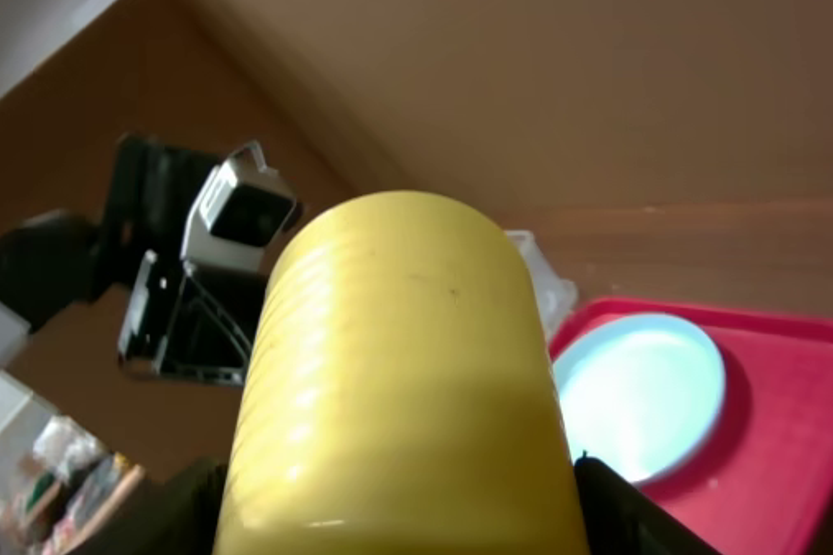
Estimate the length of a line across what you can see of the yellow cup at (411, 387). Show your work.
Physical span: about 5.6 cm
Edge pixels: (247, 387), (553, 387)
Span in pixels = 553 - 247 = 306 px
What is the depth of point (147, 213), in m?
0.366
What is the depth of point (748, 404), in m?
0.419
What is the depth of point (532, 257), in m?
0.627
